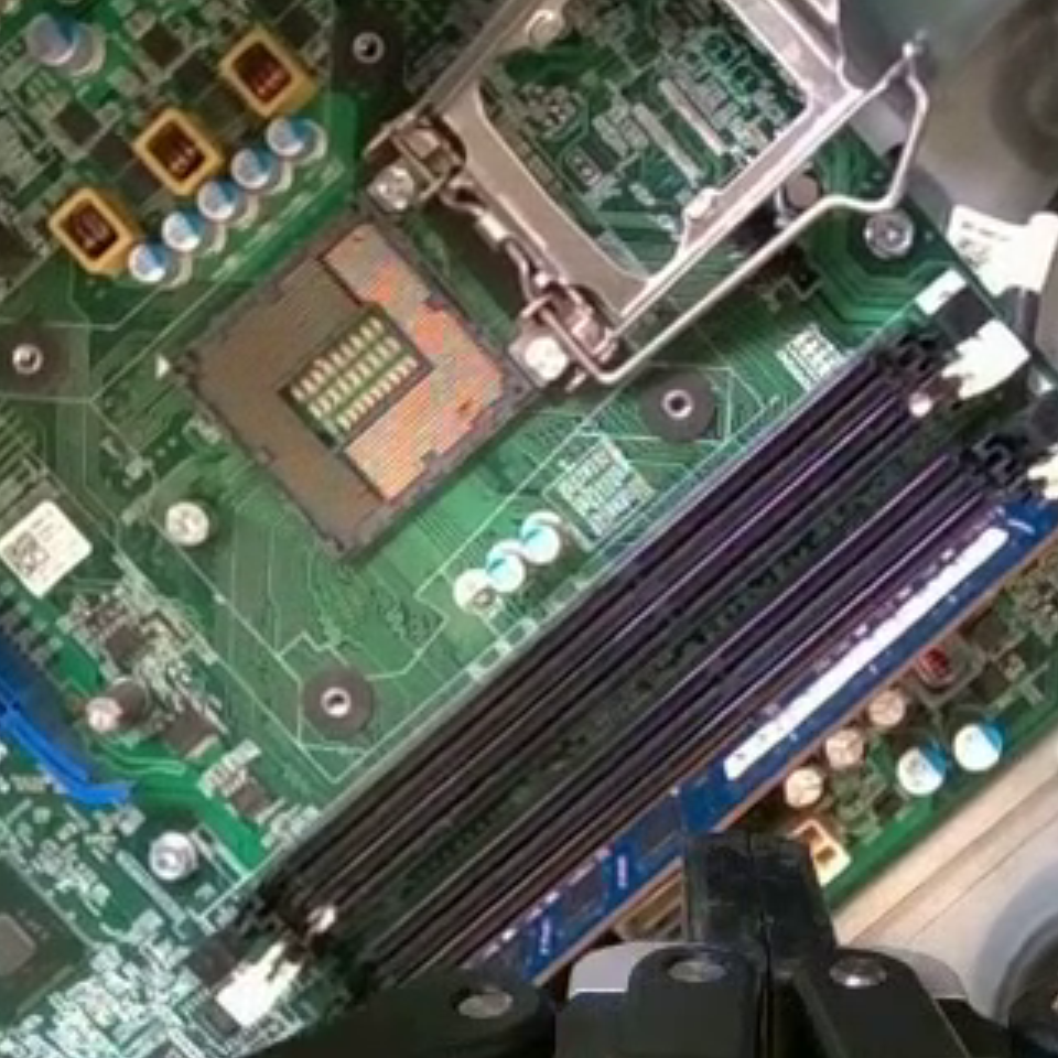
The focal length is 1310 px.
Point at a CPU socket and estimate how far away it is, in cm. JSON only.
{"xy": [365, 375], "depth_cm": 21.2}
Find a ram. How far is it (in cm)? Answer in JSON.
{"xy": [871, 662], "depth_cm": 18.6}
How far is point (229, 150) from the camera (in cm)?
20.9
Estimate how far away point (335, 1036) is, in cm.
9.9
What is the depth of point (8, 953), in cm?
22.2
